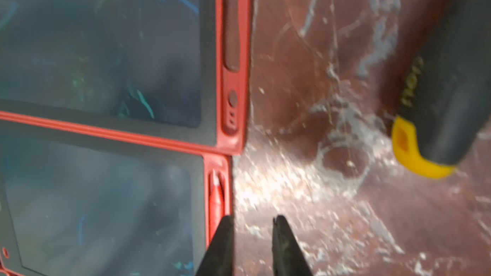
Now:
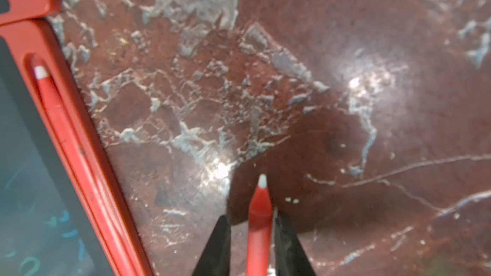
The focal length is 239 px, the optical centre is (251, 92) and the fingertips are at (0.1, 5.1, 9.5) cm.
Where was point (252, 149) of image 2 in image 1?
[339, 269]
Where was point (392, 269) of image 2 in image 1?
out of view
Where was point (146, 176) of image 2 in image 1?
[255, 259]
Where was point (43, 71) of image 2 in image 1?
[218, 181]
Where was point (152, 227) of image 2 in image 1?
out of view
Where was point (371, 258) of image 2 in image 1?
out of view
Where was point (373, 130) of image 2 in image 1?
out of view
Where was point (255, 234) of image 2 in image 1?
out of view
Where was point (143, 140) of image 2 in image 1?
[263, 236]
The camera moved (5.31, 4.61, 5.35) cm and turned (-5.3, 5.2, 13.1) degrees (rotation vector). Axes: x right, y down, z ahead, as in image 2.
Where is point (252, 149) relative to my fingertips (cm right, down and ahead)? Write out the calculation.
In image 1: (339, 269)
Lens distortion: small
Without the rotation = (339, 269) rotated by (5.3, -5.2, -13.1) degrees = (343, 212)
Parallax in x = 343 - 252 = 91 px
Pixels from centre = 343 - 251 = 92 px
Depth = (focal length * move right - pixels from centre * move ahead) / parallax = (239 * 5.31 - 92 * 5.35) / 91 = (1269.09 - 492.2) / 91 = 776.89 / 91 = 8.5 cm
Right of the camera = (x - centre x) * depth / focal length = (252 - 251) * 8.5 / 239 = 0.0 cm
Down from the camera = (y - centre y) * depth / focal length = (149 - 92) * 8.5 / 239 = 2.0 cm
From the fingertips = (right, down, depth) - fingertips = (0.0, 2.0, 8.5) - (0.1, 5.1, 9.5) = (-0.1, -3.1, -1.0) cm
Between the fingers? no
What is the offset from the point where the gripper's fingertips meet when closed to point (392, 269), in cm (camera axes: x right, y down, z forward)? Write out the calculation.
In image 1: out of view, so can't triangulate
Depth by eye ≈ 9.7 cm
Right of the camera ≈ 5.8 cm
Down from the camera ≈ 6.7 cm
From the fingertips = (right, down, depth) - fingertips = (5.8, 6.7, 9.7) - (0.1, 5.1, 9.5) = (5.7, 1.6, 0.2) cm
Between the fingers? no
